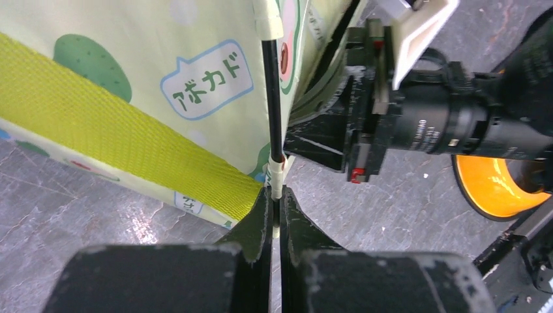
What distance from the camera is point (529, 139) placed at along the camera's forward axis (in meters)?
0.17

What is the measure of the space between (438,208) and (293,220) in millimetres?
364

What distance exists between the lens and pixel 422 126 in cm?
17.7

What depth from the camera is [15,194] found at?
228mm

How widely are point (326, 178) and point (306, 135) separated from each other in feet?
0.39

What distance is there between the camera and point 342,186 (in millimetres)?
335

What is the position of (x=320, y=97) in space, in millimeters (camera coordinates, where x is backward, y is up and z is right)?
(-197, 42, 28)

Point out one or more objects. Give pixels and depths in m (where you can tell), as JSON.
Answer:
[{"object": "thin black pole", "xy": [272, 98], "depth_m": 0.098}, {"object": "lime-green strip", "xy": [130, 137]}]

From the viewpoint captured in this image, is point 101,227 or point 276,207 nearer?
point 276,207

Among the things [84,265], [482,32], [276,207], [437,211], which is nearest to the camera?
[84,265]

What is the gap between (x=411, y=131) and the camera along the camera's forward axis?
180mm

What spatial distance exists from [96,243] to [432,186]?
397 millimetres

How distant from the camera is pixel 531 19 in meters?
0.48

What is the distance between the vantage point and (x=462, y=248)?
400mm

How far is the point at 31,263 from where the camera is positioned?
0.23m

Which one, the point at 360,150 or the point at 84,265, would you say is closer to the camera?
the point at 84,265

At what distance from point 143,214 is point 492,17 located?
1.886ft

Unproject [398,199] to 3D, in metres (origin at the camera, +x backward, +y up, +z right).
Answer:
(-0.364, -0.055, 0.152)
